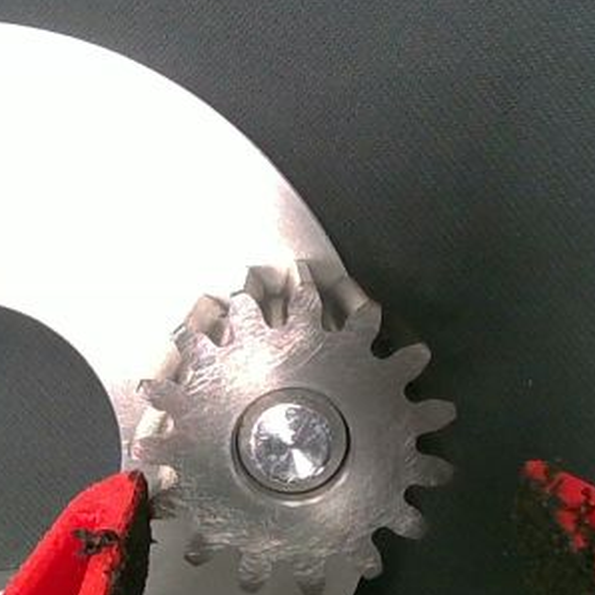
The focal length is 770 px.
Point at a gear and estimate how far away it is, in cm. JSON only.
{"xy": [276, 434], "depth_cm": 9.7}
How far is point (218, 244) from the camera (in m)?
0.124
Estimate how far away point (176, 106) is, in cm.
12.3
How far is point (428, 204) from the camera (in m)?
0.130
